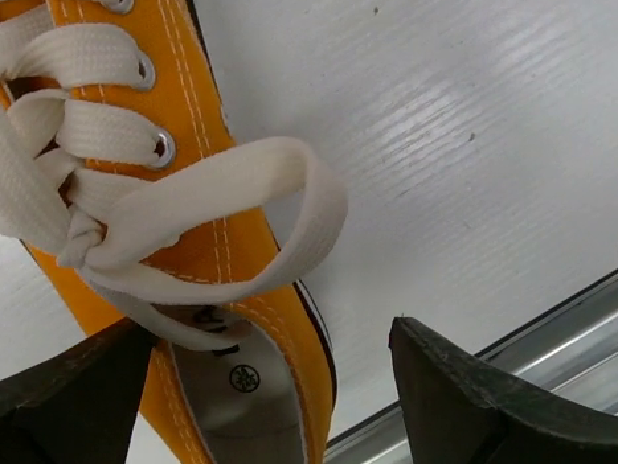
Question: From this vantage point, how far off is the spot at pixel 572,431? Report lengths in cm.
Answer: approximately 6.8 cm

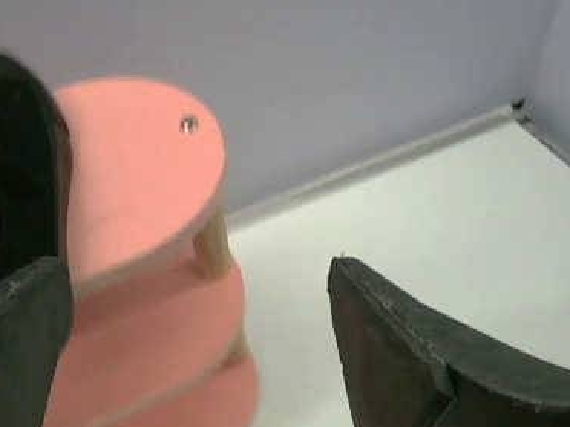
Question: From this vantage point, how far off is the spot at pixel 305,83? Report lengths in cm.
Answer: approximately 71.9 cm

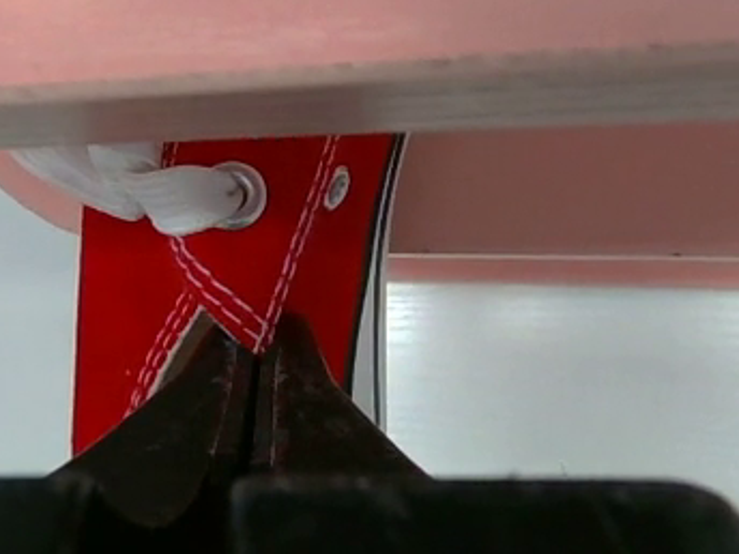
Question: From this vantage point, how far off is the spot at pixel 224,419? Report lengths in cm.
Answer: approximately 9.3 cm

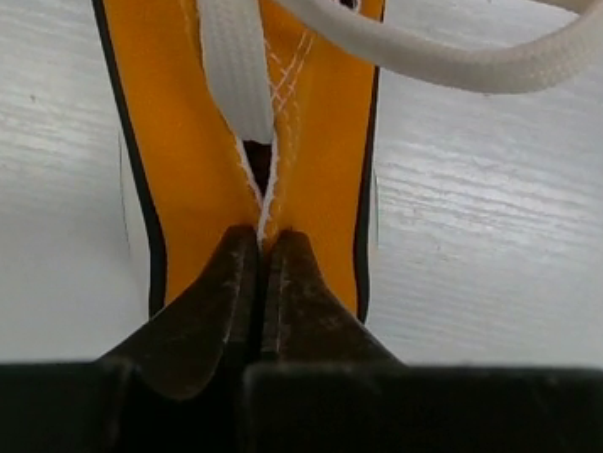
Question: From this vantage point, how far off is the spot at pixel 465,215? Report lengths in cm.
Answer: approximately 19.6 cm

